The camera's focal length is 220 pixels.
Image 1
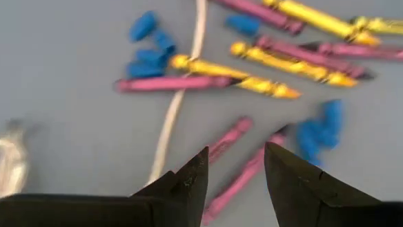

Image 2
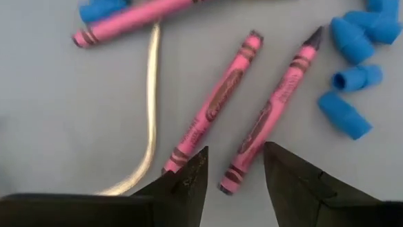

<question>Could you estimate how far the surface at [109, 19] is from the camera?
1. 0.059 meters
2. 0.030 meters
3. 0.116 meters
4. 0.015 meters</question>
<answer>3. 0.116 meters</answer>
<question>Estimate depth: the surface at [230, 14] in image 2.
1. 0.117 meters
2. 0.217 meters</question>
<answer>1. 0.117 meters</answer>
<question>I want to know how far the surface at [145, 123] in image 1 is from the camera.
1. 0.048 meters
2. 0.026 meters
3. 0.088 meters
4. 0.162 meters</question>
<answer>4. 0.162 meters</answer>
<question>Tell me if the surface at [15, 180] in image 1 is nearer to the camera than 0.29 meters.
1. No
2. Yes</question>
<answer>2. Yes</answer>
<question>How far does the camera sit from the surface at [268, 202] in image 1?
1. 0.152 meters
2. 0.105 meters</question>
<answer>1. 0.152 meters</answer>
